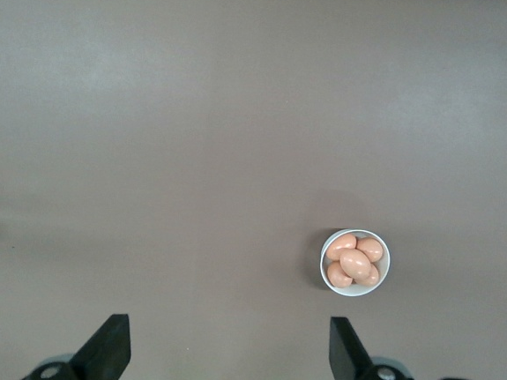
Query: Say whether the arm needs to shift left or right to align with the egg at (347,240). Tell me briefly.
Result: Right, judging by the image.
Query: What is the depth gap between the gripper fingertips and the egg at (347,240), along the approach direction only, in mm? Tell me briefly.
Result: About 409 millimeters along the axis.
